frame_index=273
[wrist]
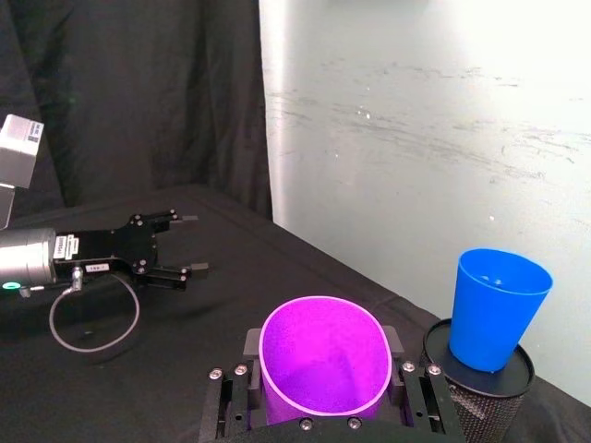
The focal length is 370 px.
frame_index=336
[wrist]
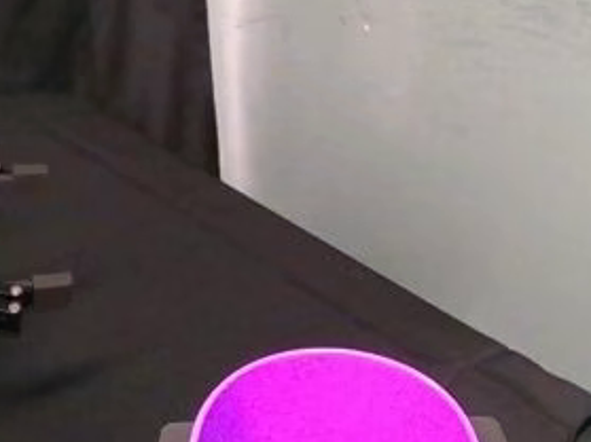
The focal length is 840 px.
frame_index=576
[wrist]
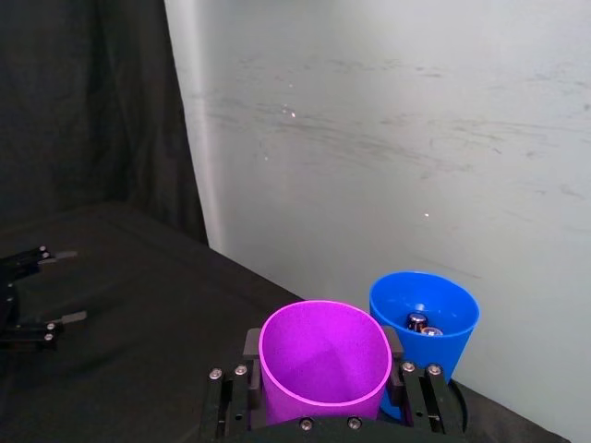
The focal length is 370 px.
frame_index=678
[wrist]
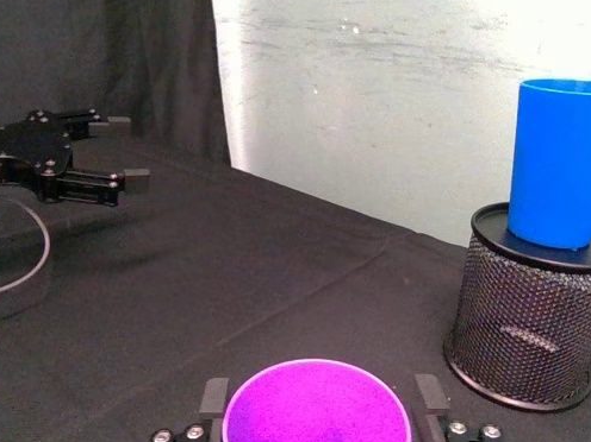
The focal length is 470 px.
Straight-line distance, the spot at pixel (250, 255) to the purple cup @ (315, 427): eleven inches.
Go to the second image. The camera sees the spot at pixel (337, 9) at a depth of thirty-eight inches.
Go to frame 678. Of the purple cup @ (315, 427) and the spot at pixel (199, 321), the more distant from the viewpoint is the spot at pixel (199, 321).
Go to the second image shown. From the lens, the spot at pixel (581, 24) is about thirty inches away.
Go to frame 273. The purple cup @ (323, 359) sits seven inches from the camera.
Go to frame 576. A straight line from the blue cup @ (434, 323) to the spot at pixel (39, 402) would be fifteen inches long.
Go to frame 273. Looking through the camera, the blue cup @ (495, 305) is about ten inches away.
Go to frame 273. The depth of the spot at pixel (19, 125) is eleven inches.
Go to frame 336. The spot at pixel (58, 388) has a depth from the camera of nineteen inches.
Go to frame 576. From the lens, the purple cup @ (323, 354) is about seven inches away.
